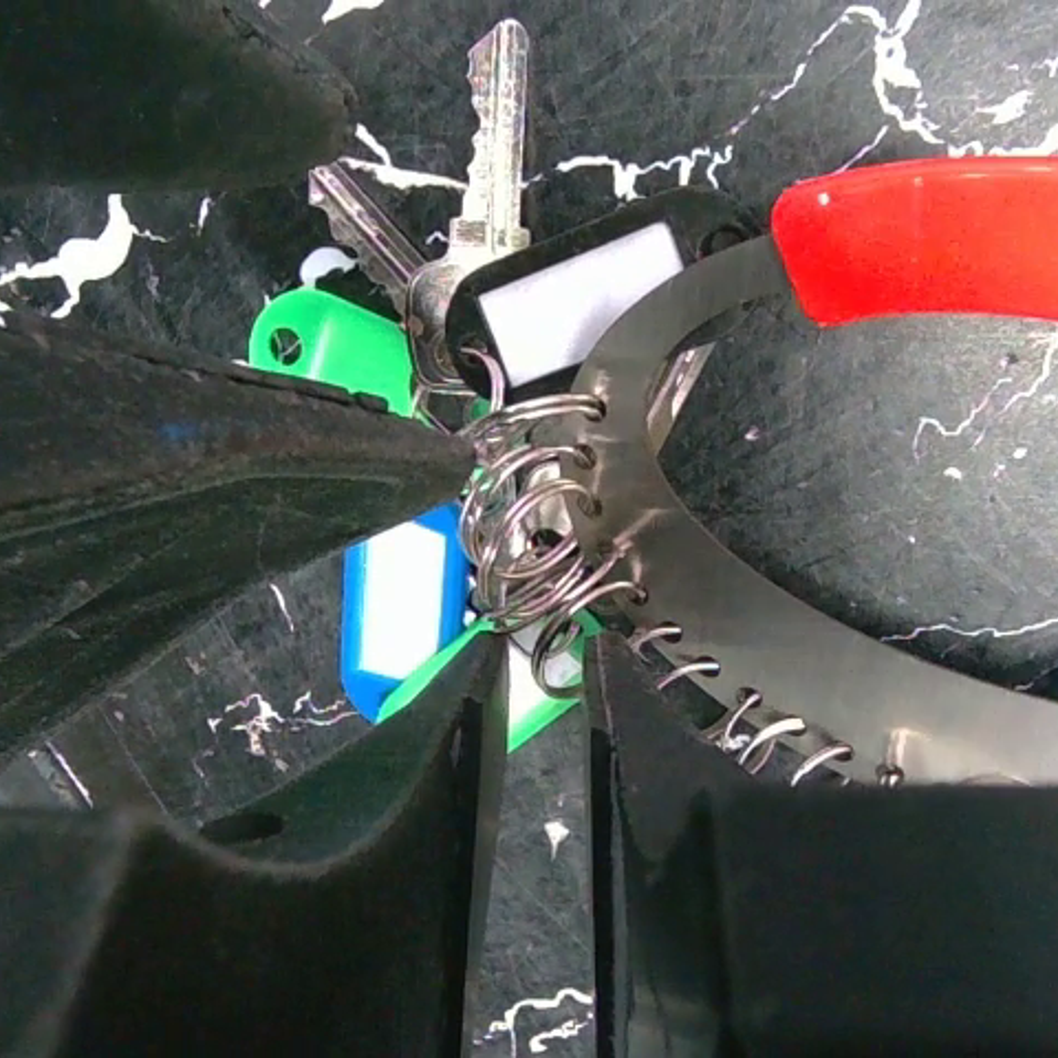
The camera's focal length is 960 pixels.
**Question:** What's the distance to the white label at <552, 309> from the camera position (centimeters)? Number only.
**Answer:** 13.9

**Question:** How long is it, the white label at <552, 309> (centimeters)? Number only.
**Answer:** 2.9

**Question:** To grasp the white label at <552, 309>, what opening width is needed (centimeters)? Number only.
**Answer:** 1.2

